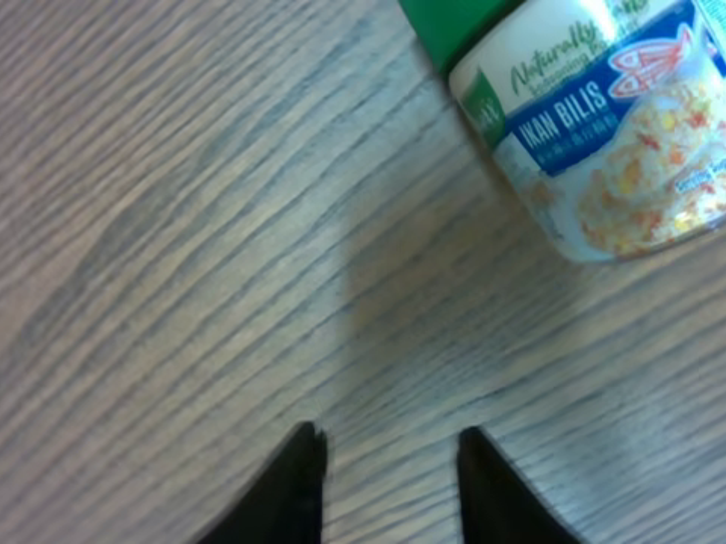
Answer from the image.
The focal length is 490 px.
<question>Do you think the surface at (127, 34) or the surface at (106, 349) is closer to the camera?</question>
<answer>the surface at (127, 34)</answer>
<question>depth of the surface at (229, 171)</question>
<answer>17.2 centimeters</answer>
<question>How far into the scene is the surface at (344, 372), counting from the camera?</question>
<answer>18.1 centimeters</answer>
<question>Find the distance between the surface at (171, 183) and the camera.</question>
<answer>17.6 centimeters</answer>
